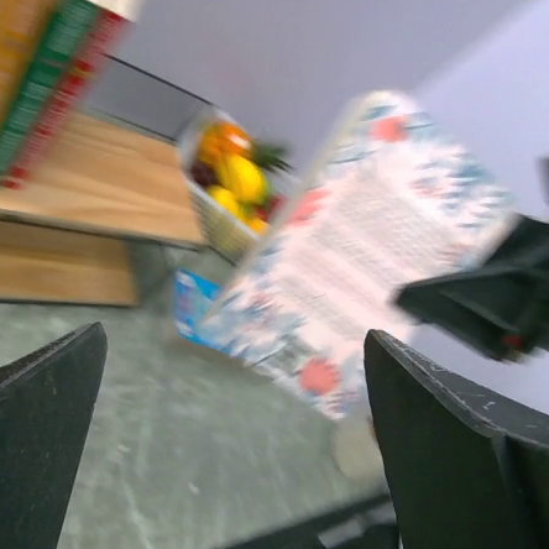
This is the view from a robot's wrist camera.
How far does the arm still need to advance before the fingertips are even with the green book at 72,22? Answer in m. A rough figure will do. about 0.24 metres
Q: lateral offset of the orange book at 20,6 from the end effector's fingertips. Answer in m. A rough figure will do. left by 0.14 metres
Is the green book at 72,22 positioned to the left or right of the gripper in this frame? left
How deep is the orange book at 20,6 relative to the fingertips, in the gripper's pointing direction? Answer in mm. about 231 millimetres
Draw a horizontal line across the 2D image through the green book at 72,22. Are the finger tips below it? yes
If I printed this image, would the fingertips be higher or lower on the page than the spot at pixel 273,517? higher
